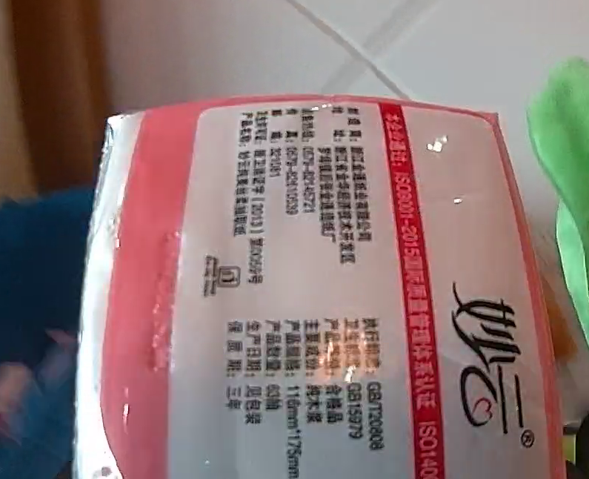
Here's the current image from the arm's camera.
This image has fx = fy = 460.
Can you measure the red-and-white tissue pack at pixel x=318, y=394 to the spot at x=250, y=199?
around 1.5 inches

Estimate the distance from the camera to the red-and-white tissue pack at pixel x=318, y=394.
around 2.8 inches

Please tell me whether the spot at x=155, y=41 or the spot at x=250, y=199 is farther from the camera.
the spot at x=155, y=41

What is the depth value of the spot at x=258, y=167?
around 3.6 inches

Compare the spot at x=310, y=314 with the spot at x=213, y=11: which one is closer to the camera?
the spot at x=310, y=314

